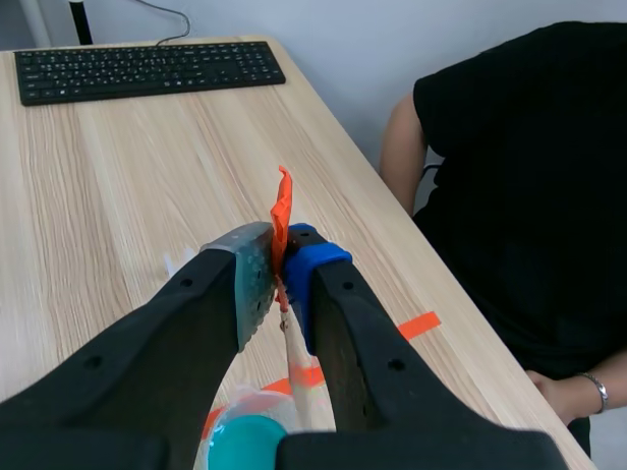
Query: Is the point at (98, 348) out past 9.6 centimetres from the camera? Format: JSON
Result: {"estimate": false}
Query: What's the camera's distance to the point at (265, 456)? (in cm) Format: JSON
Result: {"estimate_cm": 35.4}
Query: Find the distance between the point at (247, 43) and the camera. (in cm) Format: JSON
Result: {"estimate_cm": 75.9}
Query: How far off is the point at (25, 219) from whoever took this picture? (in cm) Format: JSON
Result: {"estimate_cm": 47.5}
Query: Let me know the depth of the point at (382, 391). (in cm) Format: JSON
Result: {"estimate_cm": 6.1}
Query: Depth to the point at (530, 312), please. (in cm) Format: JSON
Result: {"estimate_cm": 64.1}
